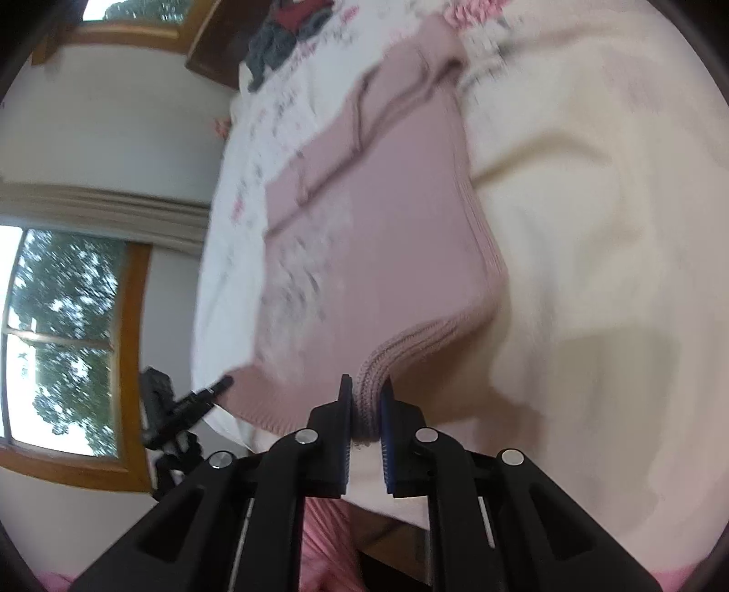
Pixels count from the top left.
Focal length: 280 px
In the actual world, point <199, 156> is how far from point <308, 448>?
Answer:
210.7 centimetres.
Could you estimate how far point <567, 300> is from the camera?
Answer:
12.7 centimetres.
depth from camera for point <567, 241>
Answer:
12.8 centimetres.
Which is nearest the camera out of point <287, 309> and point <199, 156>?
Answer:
Point <287, 309>.
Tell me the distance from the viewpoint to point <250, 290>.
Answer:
56.6 centimetres.
